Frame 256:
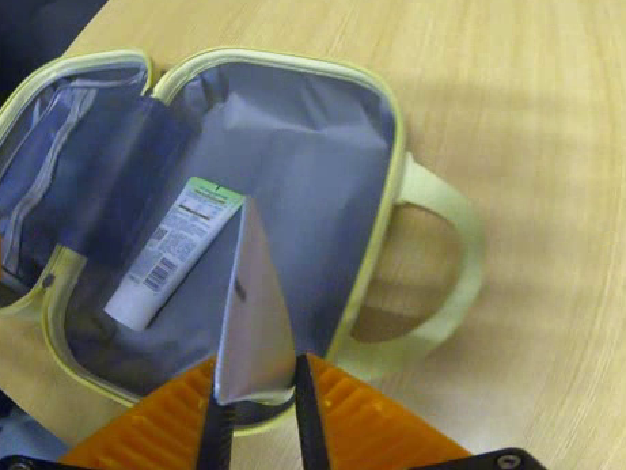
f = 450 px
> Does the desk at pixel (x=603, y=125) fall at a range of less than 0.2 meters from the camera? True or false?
False.
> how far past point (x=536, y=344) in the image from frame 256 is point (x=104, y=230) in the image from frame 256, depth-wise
0.045 meters.
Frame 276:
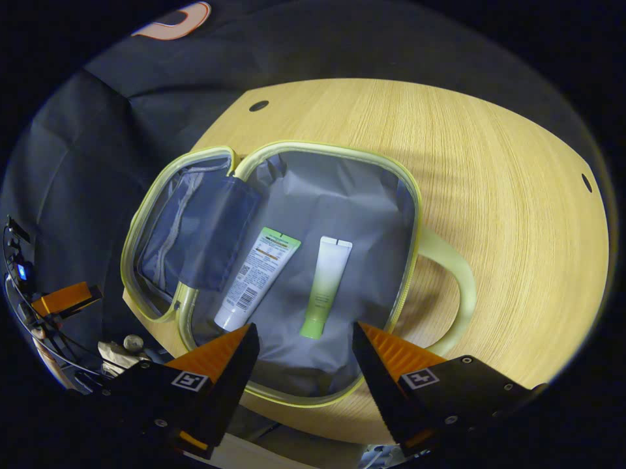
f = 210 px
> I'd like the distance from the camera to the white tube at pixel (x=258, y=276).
0.242 meters.
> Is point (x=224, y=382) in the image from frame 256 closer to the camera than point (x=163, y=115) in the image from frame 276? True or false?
True.
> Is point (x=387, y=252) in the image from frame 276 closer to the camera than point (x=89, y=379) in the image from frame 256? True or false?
True.
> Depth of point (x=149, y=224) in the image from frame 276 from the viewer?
0.308 meters.
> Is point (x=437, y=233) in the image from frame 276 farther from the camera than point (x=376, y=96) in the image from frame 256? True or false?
False.
